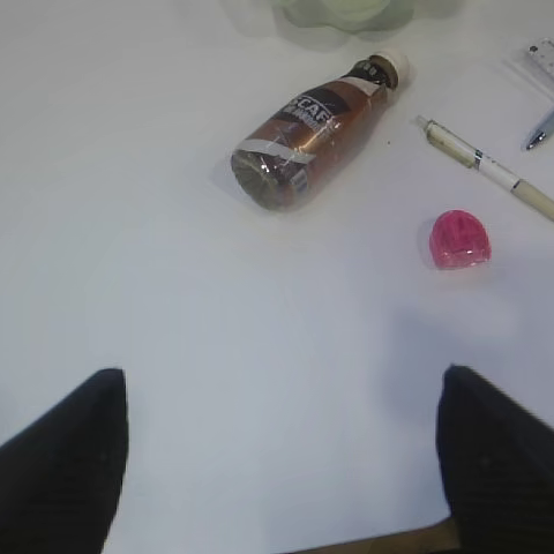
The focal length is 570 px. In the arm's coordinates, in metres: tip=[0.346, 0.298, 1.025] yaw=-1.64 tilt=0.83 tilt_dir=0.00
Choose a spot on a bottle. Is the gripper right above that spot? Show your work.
Bottle: pixel (282, 164)
Spot straight below the gripper: (304, 498)
Offset right in the image ~ -0.011 m
Offset up in the image ~ 0.210 m
Image right, in the arm's axes = (cos(yaw), sin(yaw)) = (cos(-1.64), sin(-1.64)) = (-0.069, -0.998)
Image up, in the arm's axes = (-sin(yaw), cos(yaw)) = (0.998, -0.069)
Move = offset right * image right + offset up * image up = -0.011 * (-0.069, -0.998) + 0.210 * (0.998, -0.069) = (0.210, -0.004) m
Goal = tip + move = (0.346, 0.298) + (0.210, -0.004) = (0.556, 0.294) m
Distance to move = sqrt(0.210**2 + (-0.004)**2) = 0.210 m
Lined up (within 0.02 m)? 0.210 >= 0.02, so no
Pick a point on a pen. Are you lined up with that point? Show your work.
Pen: pixel (443, 139)
Spot straight below the gripper: (304, 498)
Offset right in the image ~ 0.114 m
Offset up in the image ~ 0.261 m
Image right, in the arm's axes = (cos(yaw), sin(yaw)) = (cos(-1.64), sin(-1.64)) = (-0.069, -0.998)
Image up, in the arm's axes = (-sin(yaw), cos(yaw)) = (0.998, -0.069)
Move = offset right * image right + offset up * image up = 0.114 * (-0.069, -0.998) + 0.261 * (0.998, -0.069) = (0.253, -0.132) m
Goal = tip + move = (0.346, 0.298) + (0.253, -0.132) = (0.599, 0.166) m
Distance to move = sqrt(0.253**2 + (-0.132)**2) = 0.285 m
Lined up (within 0.02 m)? 0.285 >= 0.02, so no
